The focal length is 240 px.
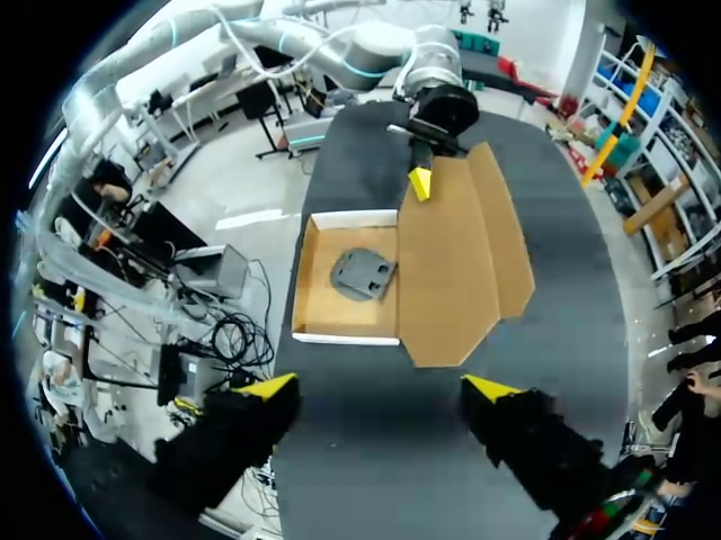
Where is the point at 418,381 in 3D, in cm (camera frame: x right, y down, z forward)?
(5.8, 13.0, 30.8)

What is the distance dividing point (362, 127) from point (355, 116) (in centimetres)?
7.7

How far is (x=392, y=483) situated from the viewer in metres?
0.256

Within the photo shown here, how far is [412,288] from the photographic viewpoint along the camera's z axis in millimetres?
292

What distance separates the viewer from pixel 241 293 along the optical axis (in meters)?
1.089

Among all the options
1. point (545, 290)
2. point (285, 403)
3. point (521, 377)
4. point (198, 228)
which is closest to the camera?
point (285, 403)

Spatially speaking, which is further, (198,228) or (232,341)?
(198,228)

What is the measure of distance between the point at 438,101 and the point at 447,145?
6.9 centimetres

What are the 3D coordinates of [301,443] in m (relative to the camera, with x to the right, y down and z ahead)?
(-0.113, 0.231, 0.283)

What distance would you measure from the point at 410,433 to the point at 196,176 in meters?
2.830

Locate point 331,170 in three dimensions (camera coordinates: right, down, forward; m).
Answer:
(-0.098, -0.257, 0.460)

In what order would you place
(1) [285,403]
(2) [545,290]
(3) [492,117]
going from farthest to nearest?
(3) [492,117] → (2) [545,290] → (1) [285,403]

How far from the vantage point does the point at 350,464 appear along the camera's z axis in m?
0.271

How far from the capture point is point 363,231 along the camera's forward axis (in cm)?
39.5

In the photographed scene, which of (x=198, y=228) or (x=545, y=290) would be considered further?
(x=198, y=228)

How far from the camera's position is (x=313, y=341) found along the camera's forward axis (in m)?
0.327

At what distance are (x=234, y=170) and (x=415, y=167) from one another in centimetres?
211.3

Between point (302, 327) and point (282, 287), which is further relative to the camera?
point (282, 287)

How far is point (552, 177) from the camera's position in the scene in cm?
43.4

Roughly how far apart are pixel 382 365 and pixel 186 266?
109.8 cm

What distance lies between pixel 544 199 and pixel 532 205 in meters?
0.054

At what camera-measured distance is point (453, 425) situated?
0.926ft

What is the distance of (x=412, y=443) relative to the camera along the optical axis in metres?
0.277
